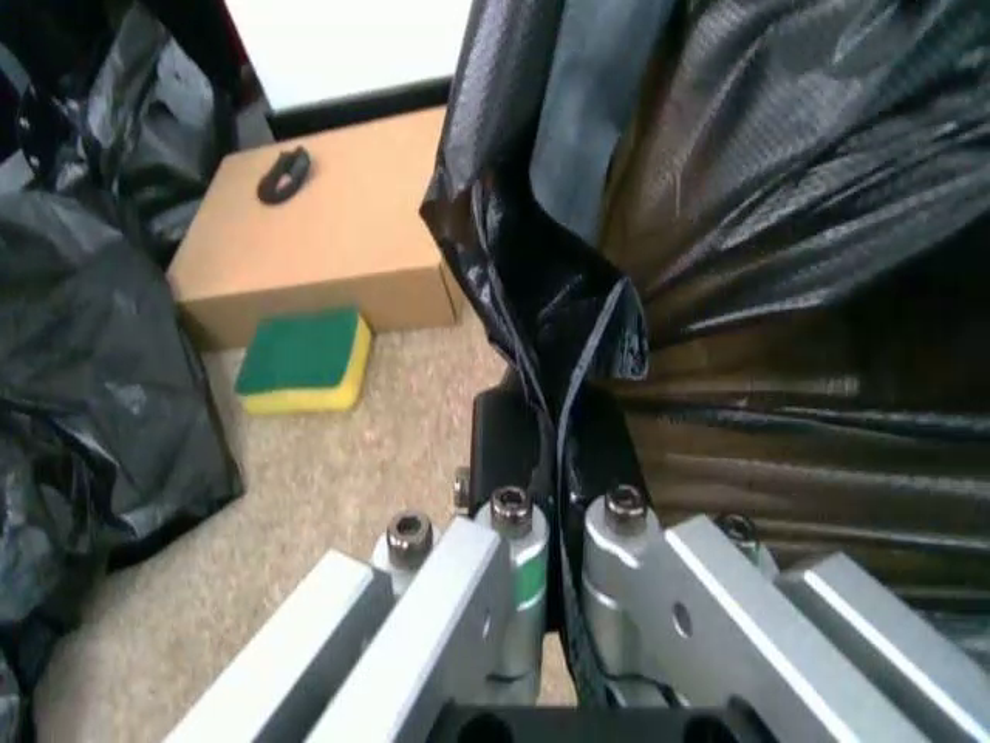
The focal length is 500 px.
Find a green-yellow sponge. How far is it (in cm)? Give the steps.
Pixel: (305, 356)
Endpoints: (242, 364), (368, 357)
Apparent size = √((368 - 242)² + (364 - 357)²) = 126 px
Real size ≈ 11.7 cm
Distance = focal length × real size / apparent size = 500 × 11.7 / 126 = 46.4 cm
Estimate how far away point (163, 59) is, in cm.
53.3
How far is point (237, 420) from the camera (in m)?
0.443
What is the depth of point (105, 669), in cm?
34.7
